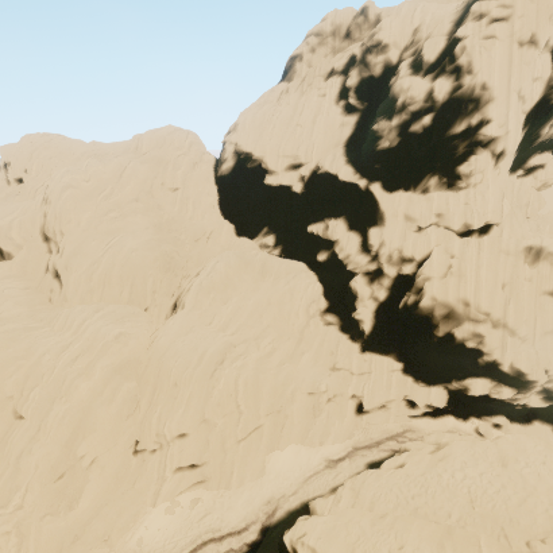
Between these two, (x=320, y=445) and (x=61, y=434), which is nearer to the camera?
(x=61, y=434)

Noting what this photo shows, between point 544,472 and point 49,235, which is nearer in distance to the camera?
point 544,472

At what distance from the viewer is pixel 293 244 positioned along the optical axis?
50.8 metres

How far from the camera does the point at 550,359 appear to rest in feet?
122

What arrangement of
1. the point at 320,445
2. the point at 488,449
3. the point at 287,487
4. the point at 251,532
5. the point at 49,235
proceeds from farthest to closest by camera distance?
1. the point at 49,235
2. the point at 320,445
3. the point at 287,487
4. the point at 251,532
5. the point at 488,449

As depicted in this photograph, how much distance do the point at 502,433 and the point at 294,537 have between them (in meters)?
30.0

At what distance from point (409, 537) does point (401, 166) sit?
30.8m

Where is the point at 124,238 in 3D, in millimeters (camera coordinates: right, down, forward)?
(-15599, -4134, 44226)

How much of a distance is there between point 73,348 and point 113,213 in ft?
58.8

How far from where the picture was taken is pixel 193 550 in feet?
102

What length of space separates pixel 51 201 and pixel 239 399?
29237 mm

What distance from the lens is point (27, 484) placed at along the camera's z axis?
29.4m

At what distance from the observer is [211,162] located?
56.3m

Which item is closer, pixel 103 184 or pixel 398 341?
pixel 398 341

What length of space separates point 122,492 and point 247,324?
16.3 m

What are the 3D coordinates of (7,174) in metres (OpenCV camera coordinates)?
(-34.90, -13.41, 55.27)

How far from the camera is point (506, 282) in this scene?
3553 centimetres

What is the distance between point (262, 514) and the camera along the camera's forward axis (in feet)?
111

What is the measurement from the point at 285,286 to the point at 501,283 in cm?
1972

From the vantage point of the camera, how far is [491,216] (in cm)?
3578

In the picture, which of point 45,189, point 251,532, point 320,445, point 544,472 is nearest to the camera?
point 544,472

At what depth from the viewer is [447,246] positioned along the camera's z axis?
36029 millimetres

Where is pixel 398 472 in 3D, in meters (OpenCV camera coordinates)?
(7.45, 11.85, 27.46)
